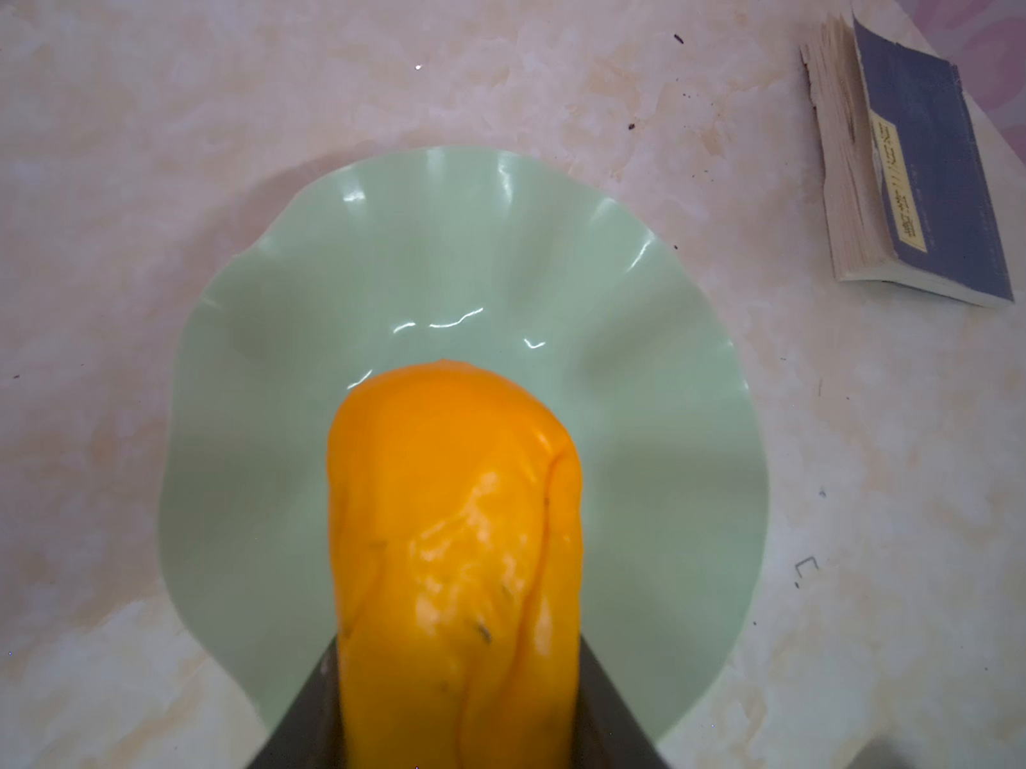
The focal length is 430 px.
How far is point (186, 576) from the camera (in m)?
0.138
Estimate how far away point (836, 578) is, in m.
0.234
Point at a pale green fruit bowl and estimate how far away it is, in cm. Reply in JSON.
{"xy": [447, 252], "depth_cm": 20.2}
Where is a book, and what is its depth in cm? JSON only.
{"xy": [908, 204], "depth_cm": 27.2}
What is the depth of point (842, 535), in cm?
24.0
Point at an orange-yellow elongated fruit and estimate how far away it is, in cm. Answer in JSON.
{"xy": [451, 463], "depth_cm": 7.0}
